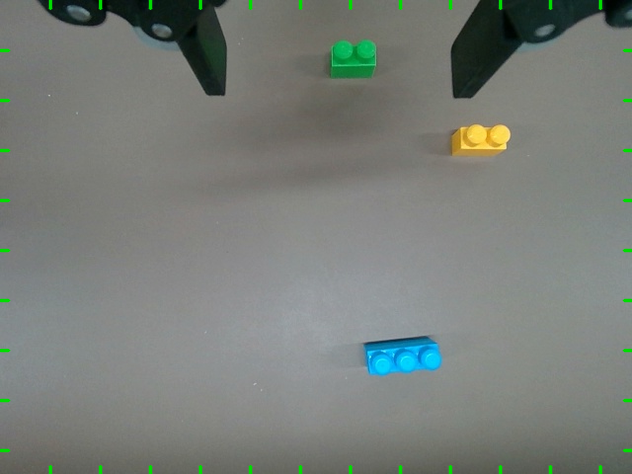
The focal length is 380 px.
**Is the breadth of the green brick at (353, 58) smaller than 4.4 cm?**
no

